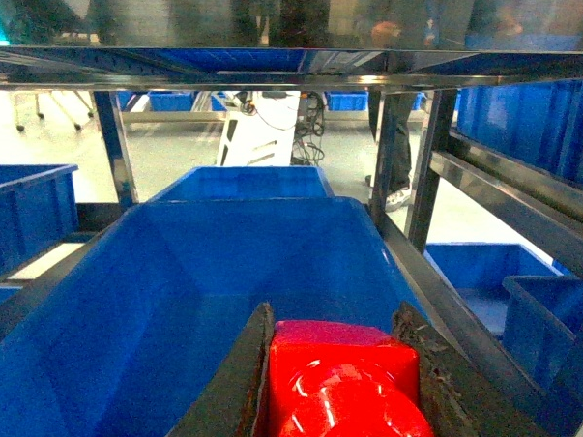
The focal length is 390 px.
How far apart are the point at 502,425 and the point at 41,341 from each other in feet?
1.164

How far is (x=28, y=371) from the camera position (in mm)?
300

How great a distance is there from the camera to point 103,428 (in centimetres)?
40.3

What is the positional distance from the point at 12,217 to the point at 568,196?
985mm

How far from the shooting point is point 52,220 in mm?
943

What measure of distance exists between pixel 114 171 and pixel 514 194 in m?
0.878

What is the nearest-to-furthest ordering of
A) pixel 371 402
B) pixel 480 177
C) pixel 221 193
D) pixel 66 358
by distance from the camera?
pixel 371 402
pixel 66 358
pixel 480 177
pixel 221 193

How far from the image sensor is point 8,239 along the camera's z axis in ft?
2.581

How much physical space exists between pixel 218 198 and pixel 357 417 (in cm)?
98.7

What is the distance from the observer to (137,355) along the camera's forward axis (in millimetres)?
504

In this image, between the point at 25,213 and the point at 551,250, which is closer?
the point at 551,250

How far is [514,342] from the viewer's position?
2.353 feet

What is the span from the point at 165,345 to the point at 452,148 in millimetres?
740

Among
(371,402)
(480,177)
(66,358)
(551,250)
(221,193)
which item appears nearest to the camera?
(371,402)

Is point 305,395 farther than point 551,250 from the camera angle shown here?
No

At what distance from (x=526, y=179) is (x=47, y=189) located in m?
0.996

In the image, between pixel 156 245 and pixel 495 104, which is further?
pixel 495 104

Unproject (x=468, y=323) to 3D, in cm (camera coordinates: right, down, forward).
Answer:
(24.8, 14.8, 54.0)

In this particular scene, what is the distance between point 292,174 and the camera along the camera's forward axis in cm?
102.0

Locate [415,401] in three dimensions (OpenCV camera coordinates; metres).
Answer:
(0.026, 0.039, 0.081)

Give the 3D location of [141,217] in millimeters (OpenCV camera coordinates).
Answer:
(-213, -2, 554)

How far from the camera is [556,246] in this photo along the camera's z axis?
19.63 inches

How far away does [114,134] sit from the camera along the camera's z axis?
931mm
